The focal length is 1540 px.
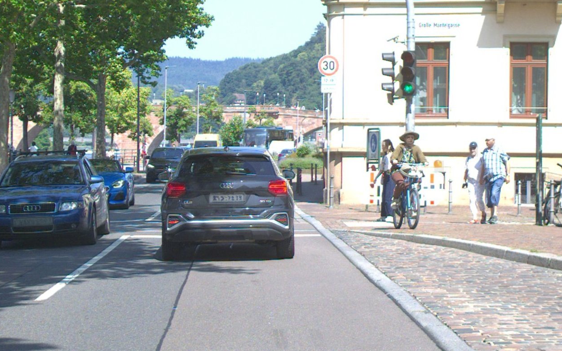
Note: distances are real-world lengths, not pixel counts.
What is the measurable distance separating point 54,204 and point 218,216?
5204mm

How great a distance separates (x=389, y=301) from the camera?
14.8m

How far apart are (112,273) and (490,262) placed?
15.3 feet

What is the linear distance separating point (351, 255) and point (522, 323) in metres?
8.29

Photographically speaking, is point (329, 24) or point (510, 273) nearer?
point (510, 273)

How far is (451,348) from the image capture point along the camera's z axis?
11213 mm

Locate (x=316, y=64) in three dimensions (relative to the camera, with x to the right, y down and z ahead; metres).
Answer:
(0.98, -3.07, 42.82)

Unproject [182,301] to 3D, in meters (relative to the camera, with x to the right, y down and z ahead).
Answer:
(-0.96, 1.22, 15.01)

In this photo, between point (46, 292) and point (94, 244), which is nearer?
point (46, 292)

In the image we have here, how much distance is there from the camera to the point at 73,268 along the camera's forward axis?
19.4 metres

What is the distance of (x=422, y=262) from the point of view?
19187 millimetres

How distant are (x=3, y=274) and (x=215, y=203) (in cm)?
275

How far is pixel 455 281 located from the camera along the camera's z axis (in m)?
16.5

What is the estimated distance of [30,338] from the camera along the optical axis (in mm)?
12097

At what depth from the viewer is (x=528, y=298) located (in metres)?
14.8

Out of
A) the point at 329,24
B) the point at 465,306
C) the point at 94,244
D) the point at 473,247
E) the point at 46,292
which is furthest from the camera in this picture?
the point at 329,24

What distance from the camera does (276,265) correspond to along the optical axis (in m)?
19.7

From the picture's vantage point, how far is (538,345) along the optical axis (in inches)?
442

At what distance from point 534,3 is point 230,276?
26244mm

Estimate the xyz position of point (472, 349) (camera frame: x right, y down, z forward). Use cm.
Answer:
(138, 125, 1115)

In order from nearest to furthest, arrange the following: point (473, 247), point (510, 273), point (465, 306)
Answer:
1. point (465, 306)
2. point (510, 273)
3. point (473, 247)

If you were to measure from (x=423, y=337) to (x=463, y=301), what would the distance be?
2254 millimetres

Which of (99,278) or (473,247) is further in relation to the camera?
(473,247)
